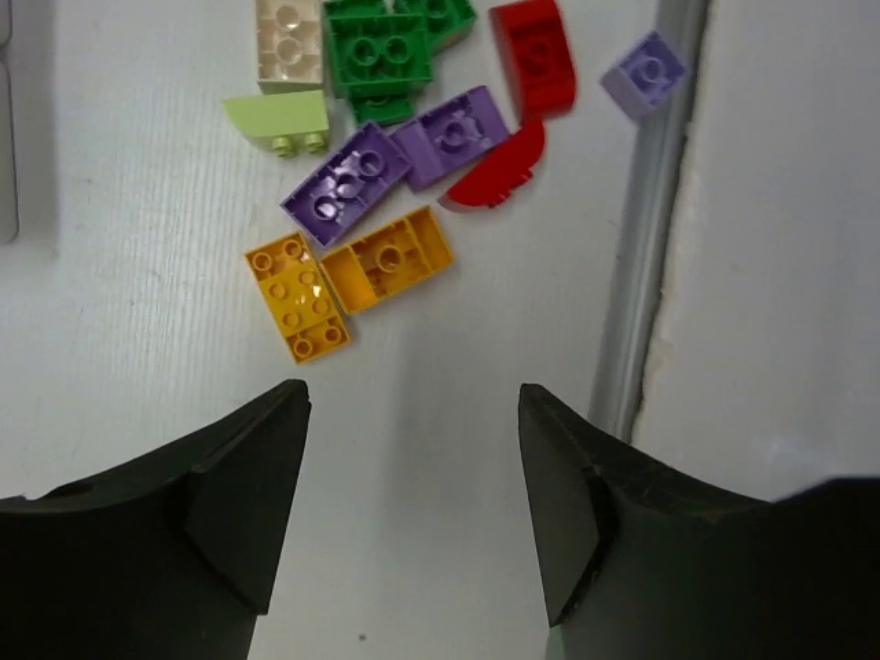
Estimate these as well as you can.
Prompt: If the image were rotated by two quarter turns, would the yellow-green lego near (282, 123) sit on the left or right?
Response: Right.

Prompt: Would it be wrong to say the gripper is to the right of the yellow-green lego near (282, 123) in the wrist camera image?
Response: No.

